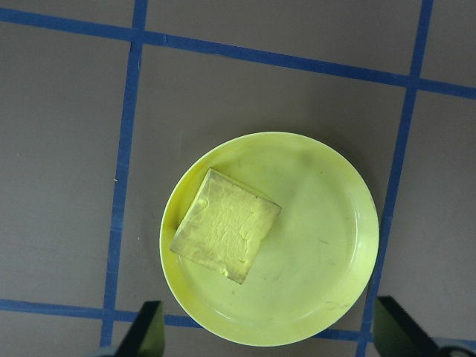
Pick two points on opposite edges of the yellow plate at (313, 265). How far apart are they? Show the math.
Actual size ~ 18.6 cm
Opposite edges: (160, 239), (377, 239)
Size in pixels = 377 - 160 = 217 px
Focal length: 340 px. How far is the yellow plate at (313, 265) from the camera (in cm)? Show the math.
Distance = focal length * actual size / size in pixels = 340 * 18.6 / 217 = 29.1 cm
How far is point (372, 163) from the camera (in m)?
0.306
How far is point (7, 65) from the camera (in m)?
0.270
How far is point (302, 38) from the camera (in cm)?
28.6
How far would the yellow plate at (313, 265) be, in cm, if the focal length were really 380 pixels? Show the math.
Distance = focal length * actual size / size in pixels = 380 * 18.6 / 217 = 32.6 cm
